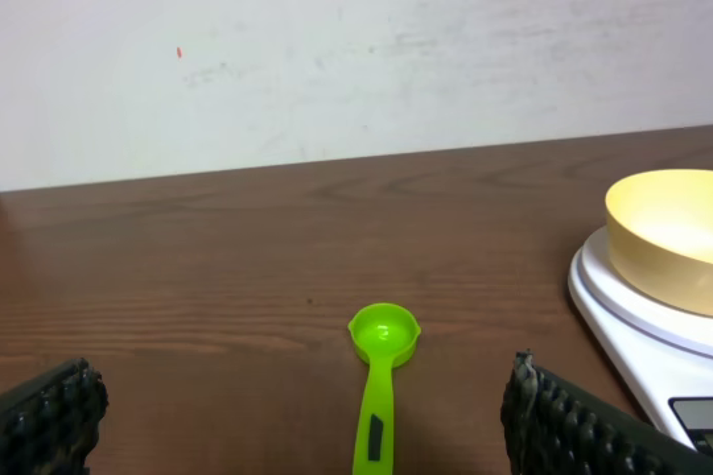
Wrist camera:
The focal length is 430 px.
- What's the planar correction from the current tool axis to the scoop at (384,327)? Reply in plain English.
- Aligning the claw with the scoop at (384,327) in the gripper's own frame takes 0.055 m to the right and 0.119 m down.
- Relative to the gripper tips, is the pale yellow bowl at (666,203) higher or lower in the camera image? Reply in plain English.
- The pale yellow bowl at (666,203) is higher in the camera image.
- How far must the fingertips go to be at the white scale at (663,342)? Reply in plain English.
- Close to 0.263 m.
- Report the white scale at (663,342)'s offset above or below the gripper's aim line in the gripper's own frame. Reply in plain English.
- The up/down move of the end effector in its own frame that lines it up with the white scale at (663,342) is 0.093 m down.
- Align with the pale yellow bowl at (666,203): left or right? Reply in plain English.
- Should be right.
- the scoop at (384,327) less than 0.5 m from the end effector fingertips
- Yes.
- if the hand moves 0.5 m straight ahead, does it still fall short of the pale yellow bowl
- No.
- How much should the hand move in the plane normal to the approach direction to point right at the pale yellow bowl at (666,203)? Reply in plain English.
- Move 0.258 m to the right and 0.040 m down.
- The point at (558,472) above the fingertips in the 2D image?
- No.
